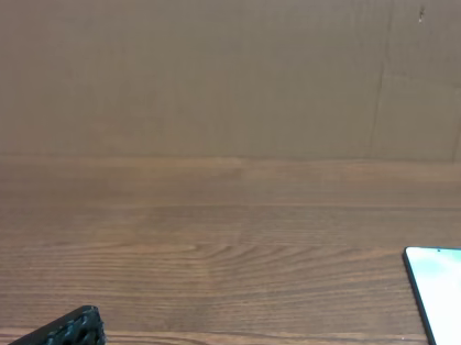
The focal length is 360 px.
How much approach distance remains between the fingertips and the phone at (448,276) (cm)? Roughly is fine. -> 21 centimetres
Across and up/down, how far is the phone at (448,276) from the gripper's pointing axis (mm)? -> right 167 millimetres, down 148 millimetres
